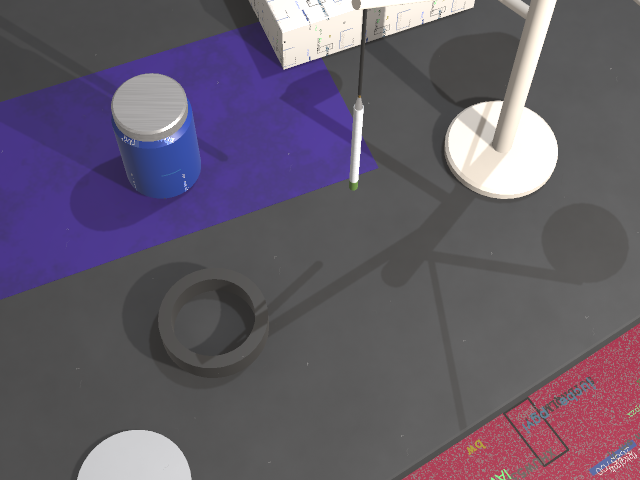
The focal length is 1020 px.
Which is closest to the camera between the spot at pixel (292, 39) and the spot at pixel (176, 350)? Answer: The spot at pixel (176, 350)
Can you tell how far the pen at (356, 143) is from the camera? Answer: 84.6 centimetres
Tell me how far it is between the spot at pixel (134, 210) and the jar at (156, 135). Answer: 11.5 centimetres
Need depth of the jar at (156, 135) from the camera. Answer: 91.5 centimetres
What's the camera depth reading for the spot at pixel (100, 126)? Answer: 105.1 centimetres
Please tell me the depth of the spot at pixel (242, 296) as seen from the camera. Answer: 95.4 centimetres
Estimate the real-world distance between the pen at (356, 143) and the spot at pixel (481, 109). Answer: 24.9 centimetres
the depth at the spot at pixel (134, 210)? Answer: 100.3 centimetres
